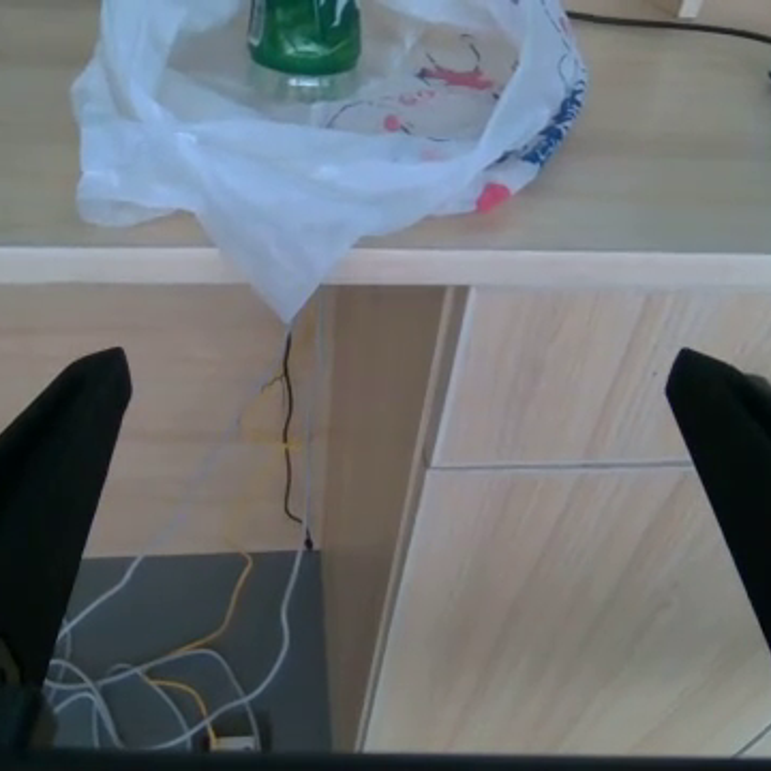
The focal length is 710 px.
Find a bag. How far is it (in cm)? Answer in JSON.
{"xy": [298, 178], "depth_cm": 27.4}
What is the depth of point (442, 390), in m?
0.386
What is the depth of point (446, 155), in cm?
31.5
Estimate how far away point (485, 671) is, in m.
0.621
